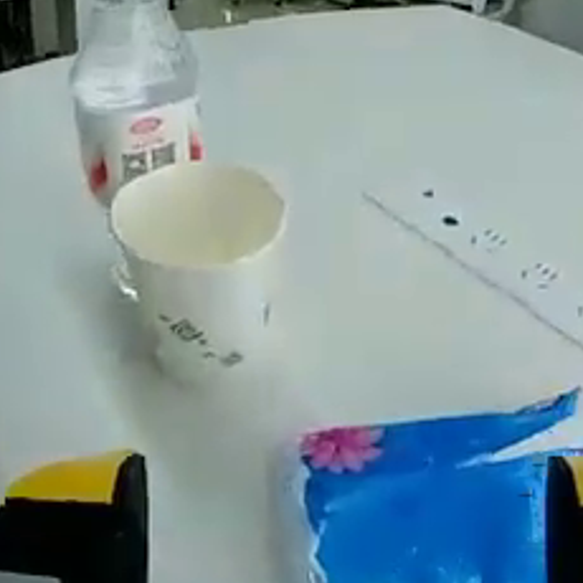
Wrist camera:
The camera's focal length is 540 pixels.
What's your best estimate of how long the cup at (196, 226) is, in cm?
Somewhere around 9.3 cm.
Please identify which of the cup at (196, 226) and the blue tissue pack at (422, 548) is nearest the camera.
It looks like the blue tissue pack is nearer.
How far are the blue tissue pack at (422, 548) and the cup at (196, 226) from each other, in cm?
Approximately 15.3 cm.
